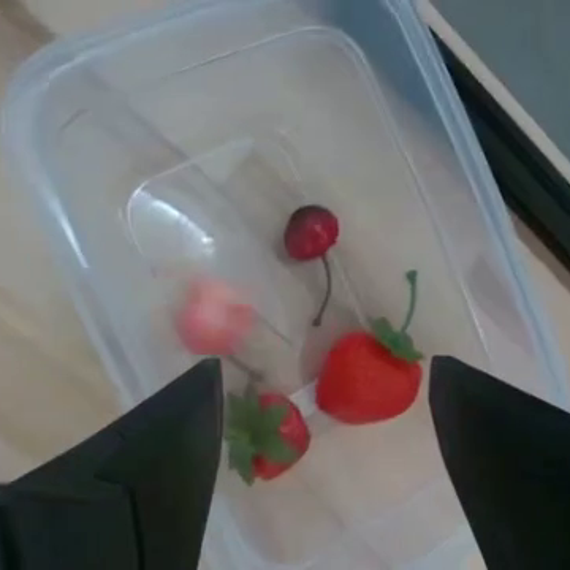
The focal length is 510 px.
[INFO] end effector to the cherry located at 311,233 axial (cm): 11
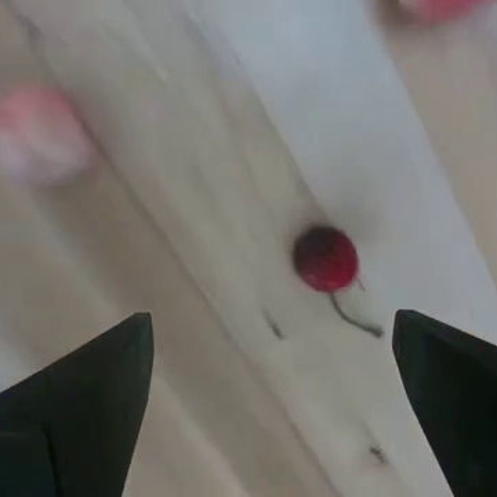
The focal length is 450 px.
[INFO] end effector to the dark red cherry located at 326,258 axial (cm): 5
